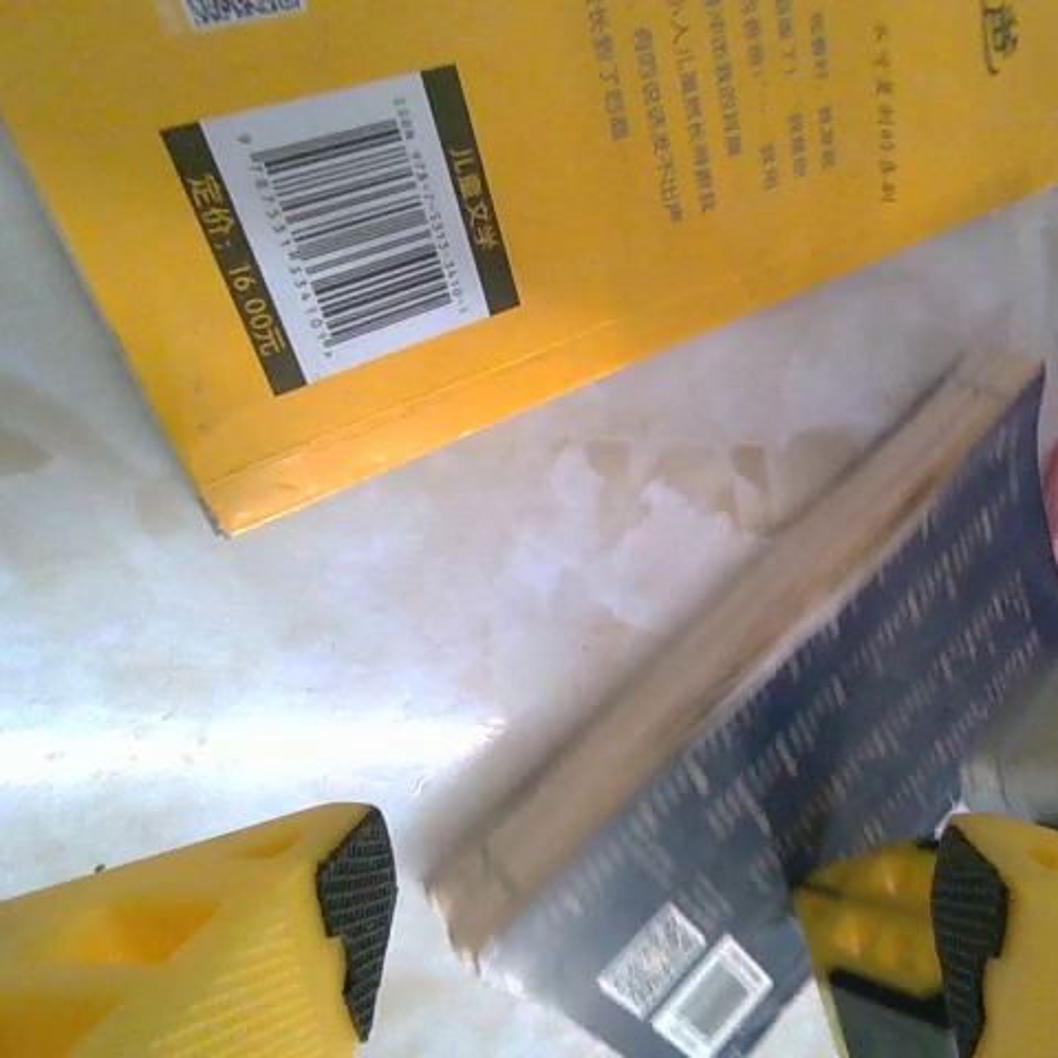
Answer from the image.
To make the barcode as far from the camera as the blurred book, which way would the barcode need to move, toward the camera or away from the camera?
away from the camera
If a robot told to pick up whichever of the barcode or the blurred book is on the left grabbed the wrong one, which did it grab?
the blurred book
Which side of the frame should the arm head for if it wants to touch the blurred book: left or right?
right
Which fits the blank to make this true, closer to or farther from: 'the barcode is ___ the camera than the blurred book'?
closer to
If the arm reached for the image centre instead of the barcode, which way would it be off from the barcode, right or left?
right
